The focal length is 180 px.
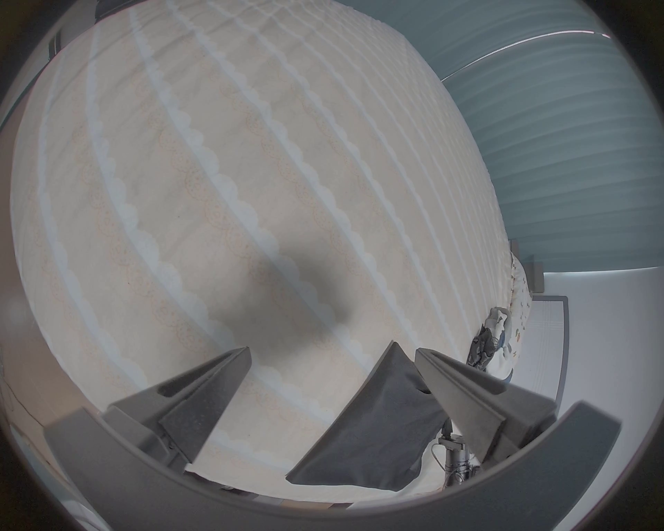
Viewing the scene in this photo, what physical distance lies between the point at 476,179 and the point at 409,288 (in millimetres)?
633

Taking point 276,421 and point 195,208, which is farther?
point 276,421

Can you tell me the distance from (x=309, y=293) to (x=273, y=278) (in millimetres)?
37

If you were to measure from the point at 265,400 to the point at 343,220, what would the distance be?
0.629 feet

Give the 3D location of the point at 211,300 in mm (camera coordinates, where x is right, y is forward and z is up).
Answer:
(-91, 119, -26)

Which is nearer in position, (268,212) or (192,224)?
(192,224)

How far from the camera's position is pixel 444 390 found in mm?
60

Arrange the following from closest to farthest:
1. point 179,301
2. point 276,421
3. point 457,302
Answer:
point 179,301
point 276,421
point 457,302

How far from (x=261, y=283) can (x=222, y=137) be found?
13.5 cm

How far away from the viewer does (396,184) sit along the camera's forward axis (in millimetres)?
236

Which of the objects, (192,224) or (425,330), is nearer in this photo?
(192,224)

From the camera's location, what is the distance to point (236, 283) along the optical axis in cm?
13.0

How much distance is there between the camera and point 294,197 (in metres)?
0.158

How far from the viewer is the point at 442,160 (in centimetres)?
34.5

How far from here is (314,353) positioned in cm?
16.1

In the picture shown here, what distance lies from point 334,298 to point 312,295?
0.025 m

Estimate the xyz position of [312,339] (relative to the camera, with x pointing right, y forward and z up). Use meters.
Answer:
(-0.018, 0.161, -0.070)

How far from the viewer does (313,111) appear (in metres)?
0.170

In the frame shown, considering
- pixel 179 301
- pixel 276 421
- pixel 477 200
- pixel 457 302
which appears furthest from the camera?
pixel 477 200

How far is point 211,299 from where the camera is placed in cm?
11.9

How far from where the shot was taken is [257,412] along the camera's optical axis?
0.417ft

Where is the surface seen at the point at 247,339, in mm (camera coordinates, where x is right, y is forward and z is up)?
(-68, 131, -60)

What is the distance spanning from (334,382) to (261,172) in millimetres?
220
